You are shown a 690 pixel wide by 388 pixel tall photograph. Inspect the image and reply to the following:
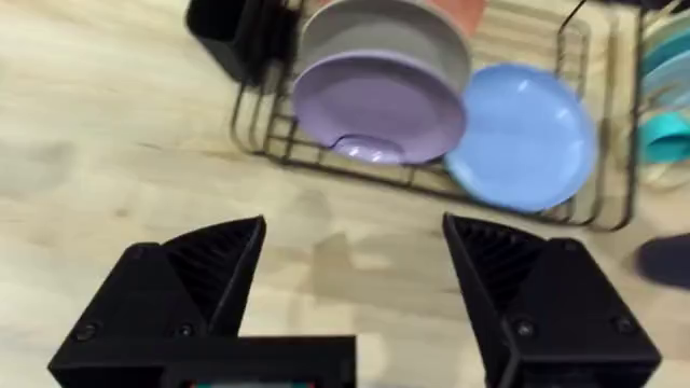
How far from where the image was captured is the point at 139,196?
45.7 centimetres

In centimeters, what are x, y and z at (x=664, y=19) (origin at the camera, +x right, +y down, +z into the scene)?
(39.7, -21.3, 49.7)

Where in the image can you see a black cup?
[233,31]

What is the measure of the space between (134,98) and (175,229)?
169mm

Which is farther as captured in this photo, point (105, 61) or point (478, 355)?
point (105, 61)

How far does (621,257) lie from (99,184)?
0.62 meters

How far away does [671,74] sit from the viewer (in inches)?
17.75

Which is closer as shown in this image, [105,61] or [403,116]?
[403,116]

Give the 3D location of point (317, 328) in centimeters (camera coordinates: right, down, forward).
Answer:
(-3.6, 15.7, 44.2)

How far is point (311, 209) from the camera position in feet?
1.52

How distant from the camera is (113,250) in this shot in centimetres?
44.6

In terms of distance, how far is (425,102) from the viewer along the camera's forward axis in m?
0.37

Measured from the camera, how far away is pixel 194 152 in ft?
1.54

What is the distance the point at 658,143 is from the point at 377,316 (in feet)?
1.25

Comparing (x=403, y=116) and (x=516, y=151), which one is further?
(x=516, y=151)

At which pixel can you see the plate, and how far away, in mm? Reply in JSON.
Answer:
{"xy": [376, 108], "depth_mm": 395}

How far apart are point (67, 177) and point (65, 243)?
2.99 inches

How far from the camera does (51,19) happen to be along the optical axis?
0.49 m

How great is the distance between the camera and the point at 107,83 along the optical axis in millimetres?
479
